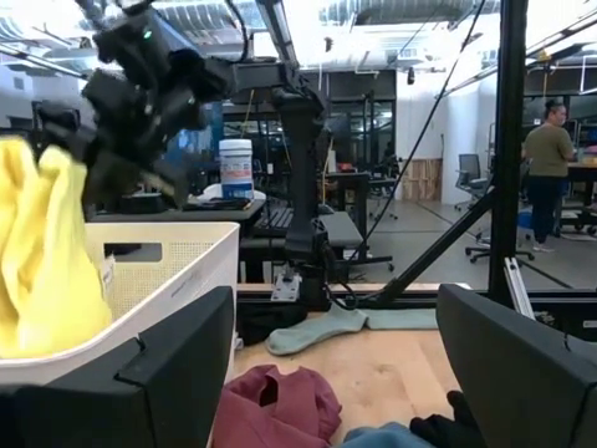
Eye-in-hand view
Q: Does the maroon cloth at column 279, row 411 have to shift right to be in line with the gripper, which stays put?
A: Yes.
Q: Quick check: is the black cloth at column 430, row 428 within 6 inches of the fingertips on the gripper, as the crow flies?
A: No.
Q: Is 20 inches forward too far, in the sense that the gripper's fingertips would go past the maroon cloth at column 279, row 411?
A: Yes.
